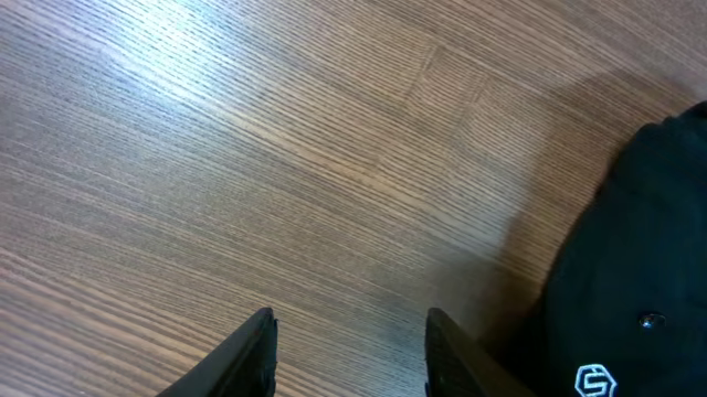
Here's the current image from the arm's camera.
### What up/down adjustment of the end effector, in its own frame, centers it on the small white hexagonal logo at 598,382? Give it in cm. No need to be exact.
11 down

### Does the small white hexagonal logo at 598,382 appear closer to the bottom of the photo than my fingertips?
yes

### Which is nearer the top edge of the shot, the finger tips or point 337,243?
point 337,243

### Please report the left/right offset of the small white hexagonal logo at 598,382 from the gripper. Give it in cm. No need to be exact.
14 right

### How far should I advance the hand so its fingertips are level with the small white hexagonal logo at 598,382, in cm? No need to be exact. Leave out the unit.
6

